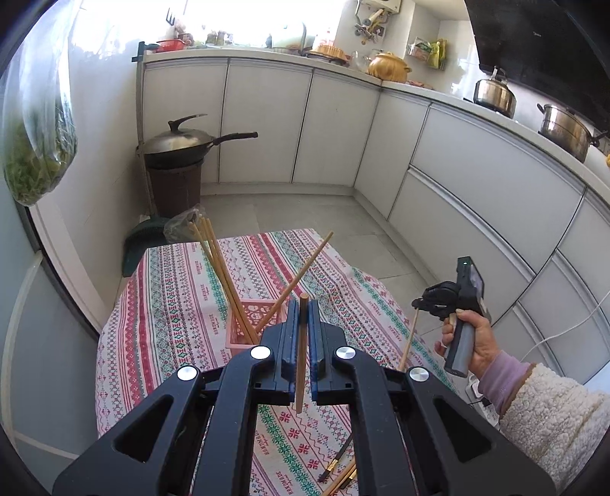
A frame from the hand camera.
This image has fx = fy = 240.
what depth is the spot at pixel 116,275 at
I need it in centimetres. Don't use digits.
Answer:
sixty-three centimetres
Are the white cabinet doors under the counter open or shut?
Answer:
Shut
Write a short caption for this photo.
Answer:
Robot gripper holding a chopstick in a kitchen
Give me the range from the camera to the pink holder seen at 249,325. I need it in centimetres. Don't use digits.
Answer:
thirty centimetres
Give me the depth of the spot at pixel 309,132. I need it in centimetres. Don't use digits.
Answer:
one hundred ten centimetres
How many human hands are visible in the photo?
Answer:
One
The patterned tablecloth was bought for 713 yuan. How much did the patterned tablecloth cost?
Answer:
713 yuan
